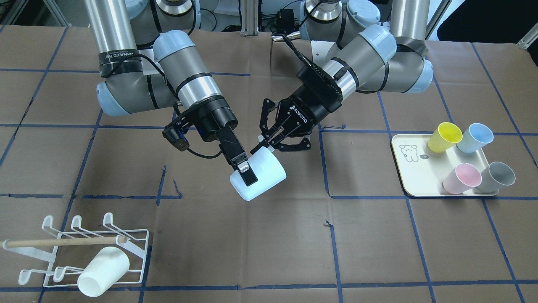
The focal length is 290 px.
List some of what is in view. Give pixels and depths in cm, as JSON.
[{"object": "aluminium frame post", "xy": [249, 8], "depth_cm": 109.1}]
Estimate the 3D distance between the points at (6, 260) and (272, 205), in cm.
69.2
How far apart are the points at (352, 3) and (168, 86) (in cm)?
66.6
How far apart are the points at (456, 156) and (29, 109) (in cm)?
141.1
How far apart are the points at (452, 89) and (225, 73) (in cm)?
85.4
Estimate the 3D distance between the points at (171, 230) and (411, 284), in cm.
64.8
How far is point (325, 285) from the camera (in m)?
0.746
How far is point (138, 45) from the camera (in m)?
0.984
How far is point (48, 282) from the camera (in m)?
0.711
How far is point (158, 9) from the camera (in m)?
0.915
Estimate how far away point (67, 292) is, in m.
0.712
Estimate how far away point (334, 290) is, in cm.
74.2
